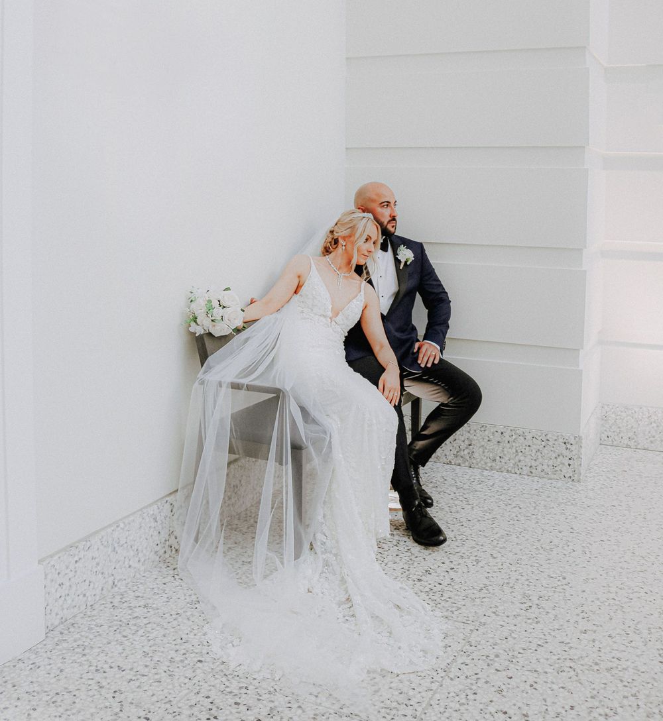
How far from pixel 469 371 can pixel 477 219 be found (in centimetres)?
74

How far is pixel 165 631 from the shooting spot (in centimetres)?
236

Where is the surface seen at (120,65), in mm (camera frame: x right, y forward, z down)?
(-643, 2441, -899)

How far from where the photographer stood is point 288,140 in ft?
11.3

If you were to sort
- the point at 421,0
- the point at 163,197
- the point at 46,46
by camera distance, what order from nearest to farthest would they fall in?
the point at 46,46 → the point at 163,197 → the point at 421,0

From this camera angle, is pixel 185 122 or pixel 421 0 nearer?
pixel 185 122

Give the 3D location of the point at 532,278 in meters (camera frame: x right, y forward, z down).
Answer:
(0.95, 3.80, -0.39)

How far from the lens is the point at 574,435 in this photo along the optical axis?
12.6 feet

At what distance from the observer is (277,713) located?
1.96 m

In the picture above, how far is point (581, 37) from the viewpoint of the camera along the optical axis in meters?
3.58

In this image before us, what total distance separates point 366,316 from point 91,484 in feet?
4.45

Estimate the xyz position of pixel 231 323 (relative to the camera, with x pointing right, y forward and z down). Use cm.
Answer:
(-35, 278, -13)

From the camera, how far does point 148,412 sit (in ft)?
8.93

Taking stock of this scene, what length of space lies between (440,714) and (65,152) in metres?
1.80

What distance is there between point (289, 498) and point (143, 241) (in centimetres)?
96

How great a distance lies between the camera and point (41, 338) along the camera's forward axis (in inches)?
87.9

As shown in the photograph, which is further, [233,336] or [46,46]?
[233,336]

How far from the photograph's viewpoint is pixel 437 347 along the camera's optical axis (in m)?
3.66

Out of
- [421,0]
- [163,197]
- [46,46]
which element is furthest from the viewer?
[421,0]

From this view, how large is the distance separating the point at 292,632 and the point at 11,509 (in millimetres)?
853

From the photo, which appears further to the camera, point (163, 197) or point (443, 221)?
point (443, 221)

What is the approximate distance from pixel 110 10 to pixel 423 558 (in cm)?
210

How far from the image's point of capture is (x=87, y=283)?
238cm
